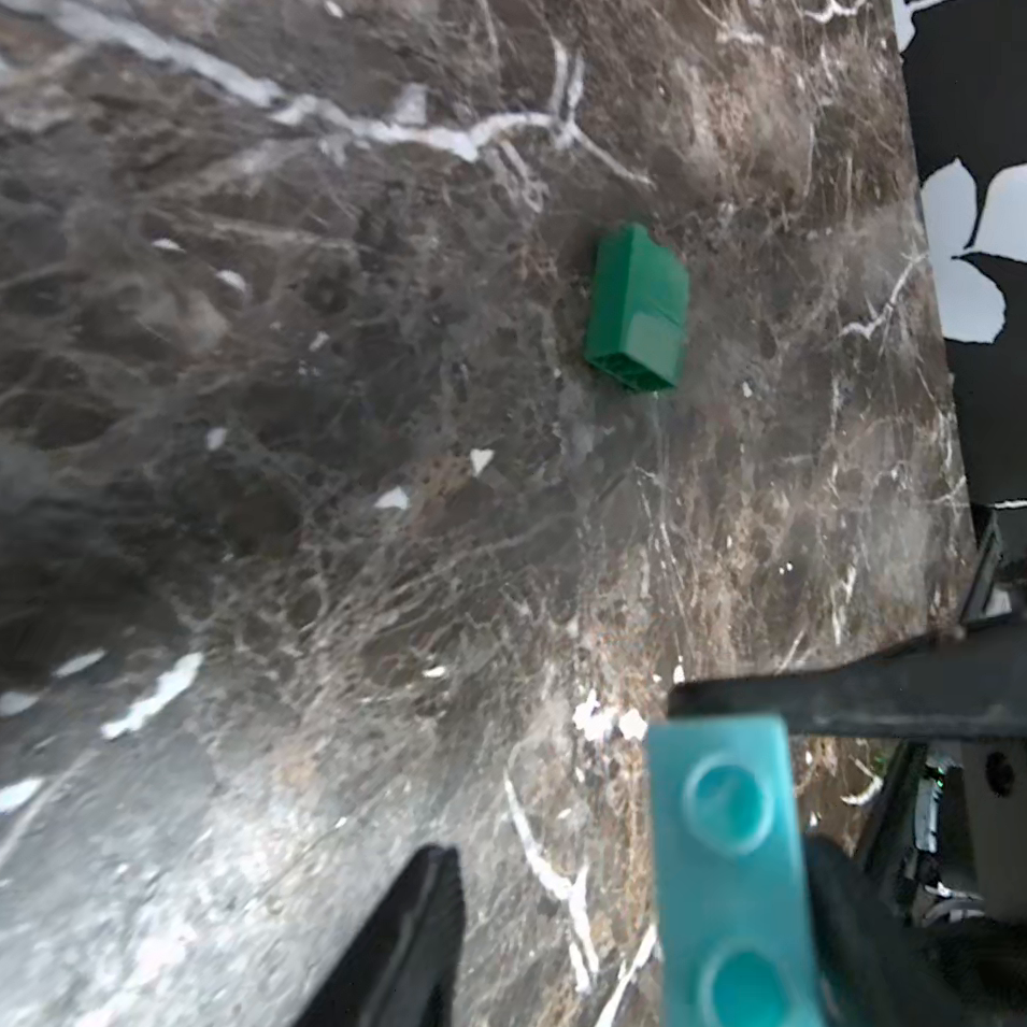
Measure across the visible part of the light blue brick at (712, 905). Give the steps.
Actual size ≈ 1.5 cm
Endpoints: (659, 913), (806, 893)
Apparent size = √((806 - 659)² + (913 - 893)²) = 148 px
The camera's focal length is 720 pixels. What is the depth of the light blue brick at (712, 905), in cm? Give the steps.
Depth = focal length × actual size / apparent size = 720 × 1.5 / 148 = 7.3 cm
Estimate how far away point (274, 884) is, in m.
0.14
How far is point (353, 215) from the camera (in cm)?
16.5
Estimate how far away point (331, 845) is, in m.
0.15
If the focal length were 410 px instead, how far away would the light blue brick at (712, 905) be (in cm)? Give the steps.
Depth = focal length × actual size / apparent size = 410 × 1.5 / 148 = 4.2 cm
